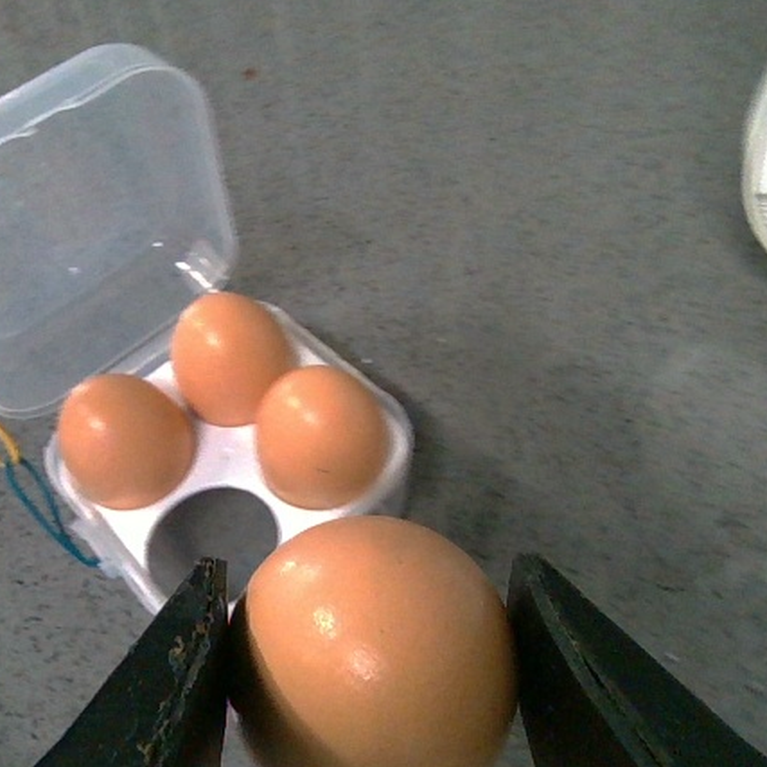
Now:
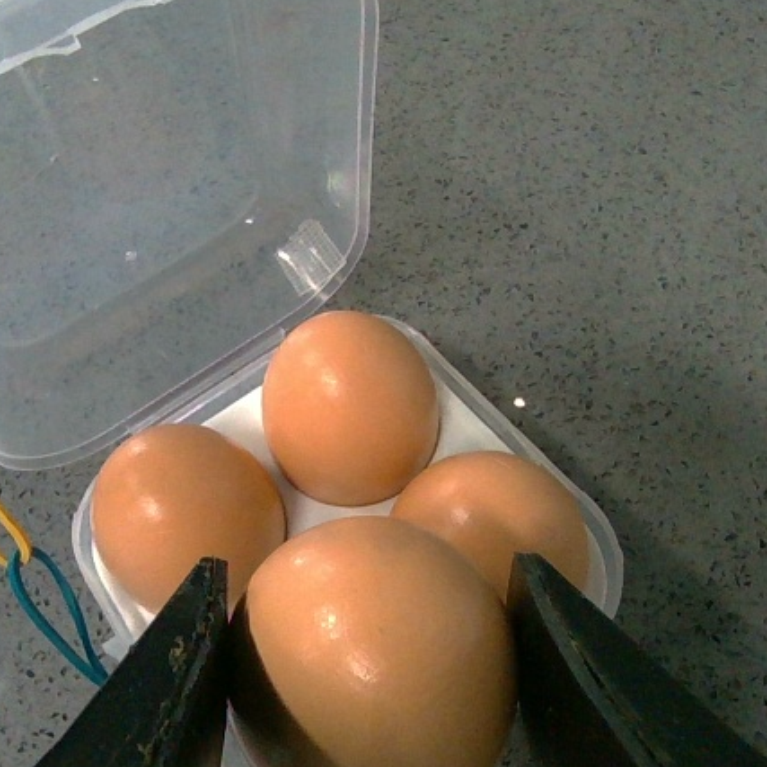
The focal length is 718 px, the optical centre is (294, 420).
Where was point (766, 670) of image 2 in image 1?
[532, 510]
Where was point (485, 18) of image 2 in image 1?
[341, 97]
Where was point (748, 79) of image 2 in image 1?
[528, 127]
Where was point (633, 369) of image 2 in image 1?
[446, 330]
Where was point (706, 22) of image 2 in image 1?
[500, 88]
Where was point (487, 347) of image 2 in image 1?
[343, 326]
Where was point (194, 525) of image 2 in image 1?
[125, 430]
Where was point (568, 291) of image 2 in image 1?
[401, 283]
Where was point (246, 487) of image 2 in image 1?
[160, 409]
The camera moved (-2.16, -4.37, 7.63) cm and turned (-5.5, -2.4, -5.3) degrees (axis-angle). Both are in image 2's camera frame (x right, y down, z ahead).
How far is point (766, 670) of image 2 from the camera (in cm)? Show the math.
Match in image 1: (532, 510)
Lens distortion: small
With the camera's turn undone = (532, 510) rotated by (5.5, 2.4, 5.3) degrees = (557, 465)
Shift in x = 557 - 766 = -209 px
Pixels from centre = 557 - 294 = 263 px
Depth = (focal length * move right - pixels from centre * move ahead) / shift = (718 * (-2.16) - 263 * 7.63) / (-209) = (-1550.88 - 2006.69) / (-209) = -3557.57 / (-209) = 17.0 cm
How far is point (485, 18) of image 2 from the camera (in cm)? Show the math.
Match in image 1: (341, 97)
Lens distortion: small
With the camera's turn undone = (341, 97) rotated by (5.5, 2.4, 5.3) degrees = (409, 16)
Shift in x = 409 - 485 = -76 px
Pixels from centre = 409 - 294 = 115 px
Depth = (focal length * move right - pixels from centre * move ahead) / shift = (718 * (-2.16) - 115 * 7.63) / (-76) = (-1550.88 - 877.45) / (-76) = -2428.33 / (-76) = 32.0 cm
